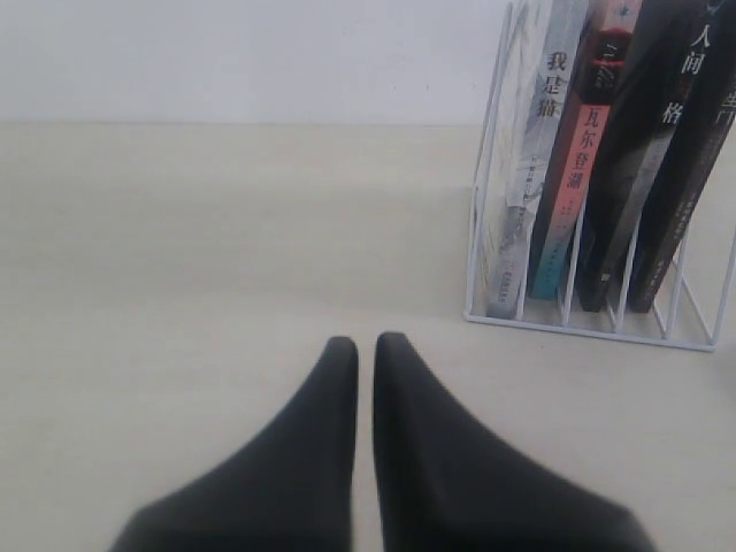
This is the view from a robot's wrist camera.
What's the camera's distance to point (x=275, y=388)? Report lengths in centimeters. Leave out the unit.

34.5

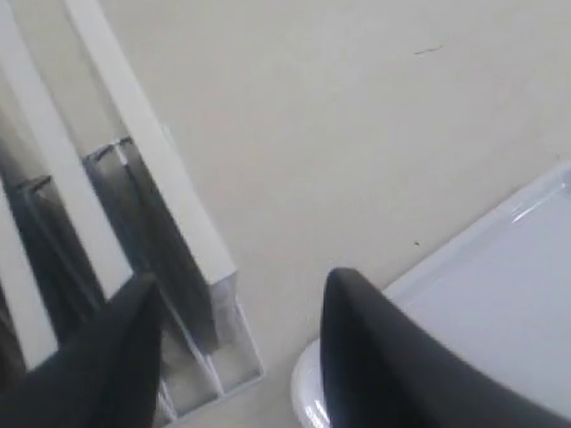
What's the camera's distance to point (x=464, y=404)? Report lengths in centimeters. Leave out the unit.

7.5

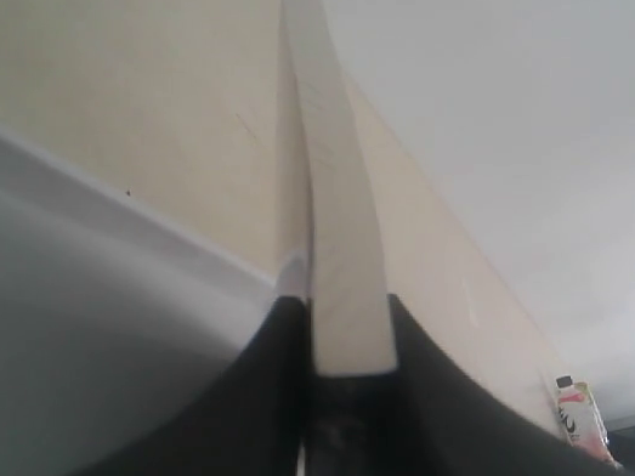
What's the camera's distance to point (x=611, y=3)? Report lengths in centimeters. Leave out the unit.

64.2

